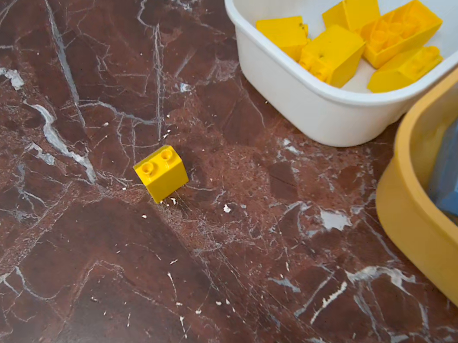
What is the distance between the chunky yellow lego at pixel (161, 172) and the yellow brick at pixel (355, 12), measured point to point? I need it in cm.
21
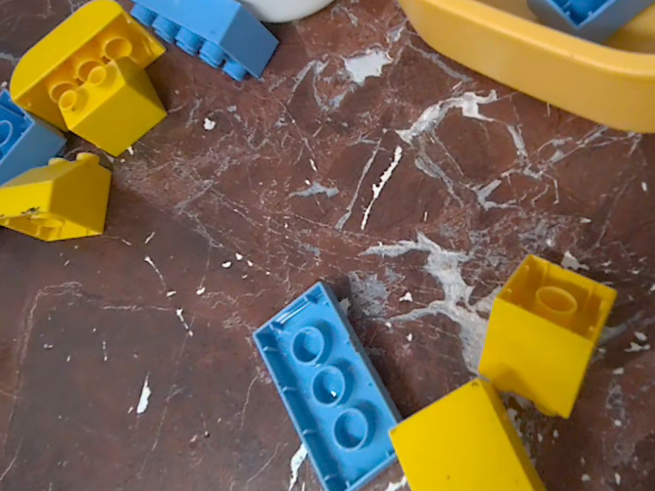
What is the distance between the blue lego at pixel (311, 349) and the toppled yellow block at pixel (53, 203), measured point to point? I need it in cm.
12
